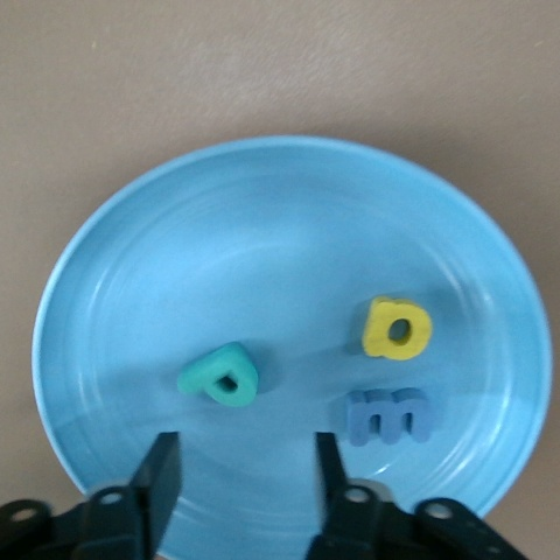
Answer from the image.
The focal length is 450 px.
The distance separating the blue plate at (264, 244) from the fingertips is 7.9 cm.
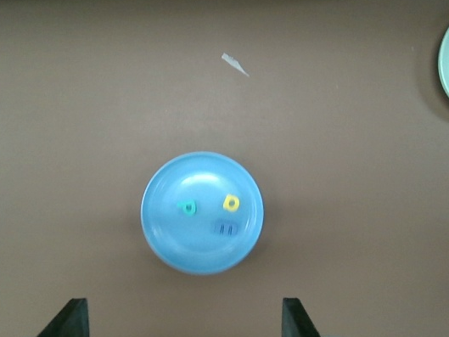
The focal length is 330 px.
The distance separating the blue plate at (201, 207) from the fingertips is 38.5 cm.
